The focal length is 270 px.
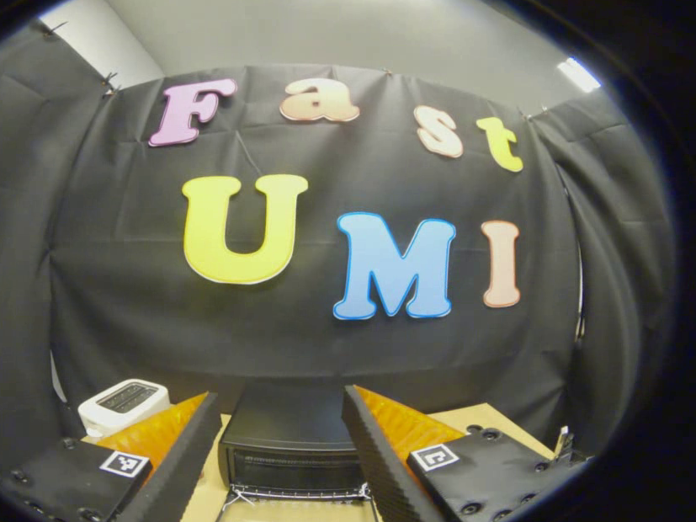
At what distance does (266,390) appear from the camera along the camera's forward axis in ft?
1.77

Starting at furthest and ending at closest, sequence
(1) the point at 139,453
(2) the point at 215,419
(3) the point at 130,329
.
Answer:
(3) the point at 130,329 → (2) the point at 215,419 → (1) the point at 139,453

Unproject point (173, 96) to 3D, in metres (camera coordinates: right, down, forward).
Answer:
(-0.582, -0.735, 0.675)

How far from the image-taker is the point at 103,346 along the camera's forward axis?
21.40 inches

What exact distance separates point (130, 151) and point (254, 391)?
0.95m

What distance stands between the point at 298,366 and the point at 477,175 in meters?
0.92

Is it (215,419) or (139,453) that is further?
(215,419)

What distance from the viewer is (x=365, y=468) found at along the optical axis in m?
0.09

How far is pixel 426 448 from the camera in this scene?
2.95 inches

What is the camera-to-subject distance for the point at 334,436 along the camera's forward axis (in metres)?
0.37

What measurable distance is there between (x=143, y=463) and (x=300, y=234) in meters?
0.69

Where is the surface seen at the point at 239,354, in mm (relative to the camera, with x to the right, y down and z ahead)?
(-284, 289, 646)

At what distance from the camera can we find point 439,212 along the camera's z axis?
80.2 centimetres

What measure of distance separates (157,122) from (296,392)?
107.0 cm

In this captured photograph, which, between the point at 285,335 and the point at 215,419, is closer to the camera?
the point at 215,419

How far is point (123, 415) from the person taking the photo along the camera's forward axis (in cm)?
29.2

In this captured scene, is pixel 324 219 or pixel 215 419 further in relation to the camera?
pixel 324 219

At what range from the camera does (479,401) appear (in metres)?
0.79

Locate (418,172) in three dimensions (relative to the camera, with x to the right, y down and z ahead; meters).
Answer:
(0.239, -0.314, 0.798)

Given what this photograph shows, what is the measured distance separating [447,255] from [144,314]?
3.007ft

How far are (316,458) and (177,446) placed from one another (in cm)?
36.5

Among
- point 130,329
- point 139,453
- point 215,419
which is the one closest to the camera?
point 139,453

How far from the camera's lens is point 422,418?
0.10 m
